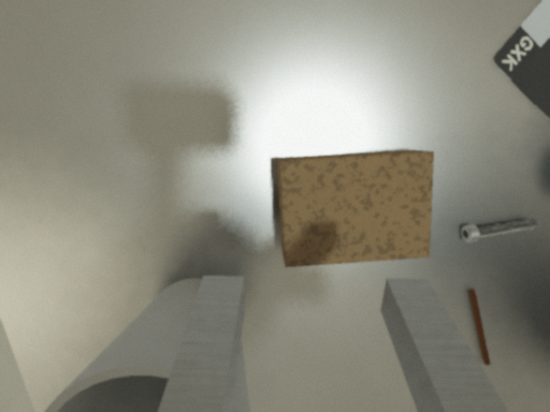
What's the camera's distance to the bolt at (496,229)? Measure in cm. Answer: Estimated at 18.3 centimeters.
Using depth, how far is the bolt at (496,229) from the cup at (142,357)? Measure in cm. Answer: The distance is about 18.4 centimeters.
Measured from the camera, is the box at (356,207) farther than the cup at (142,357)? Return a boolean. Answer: True
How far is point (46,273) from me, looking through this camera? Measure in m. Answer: Roughly 0.183 meters from the viewpoint.
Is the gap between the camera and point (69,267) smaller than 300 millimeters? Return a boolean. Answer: True
